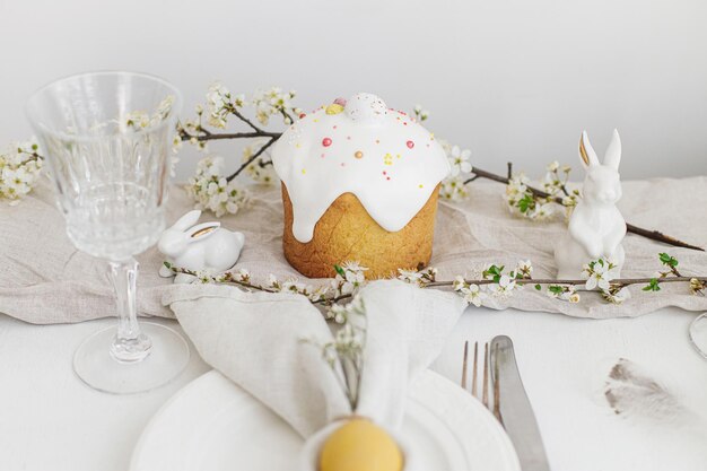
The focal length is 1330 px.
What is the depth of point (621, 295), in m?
0.856
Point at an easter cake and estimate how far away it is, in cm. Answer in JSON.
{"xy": [358, 188], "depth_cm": 84.5}
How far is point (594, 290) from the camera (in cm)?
86.6
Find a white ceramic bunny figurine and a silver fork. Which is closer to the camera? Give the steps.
White ceramic bunny figurine: pixel (594, 215), depth ≈ 85.6 cm
Silver fork: pixel (485, 380), depth ≈ 77.0 cm
Comparison: 77.0 < 85.6
Closer: silver fork
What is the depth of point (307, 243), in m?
0.883
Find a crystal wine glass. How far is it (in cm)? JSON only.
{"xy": [113, 208], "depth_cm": 77.9}
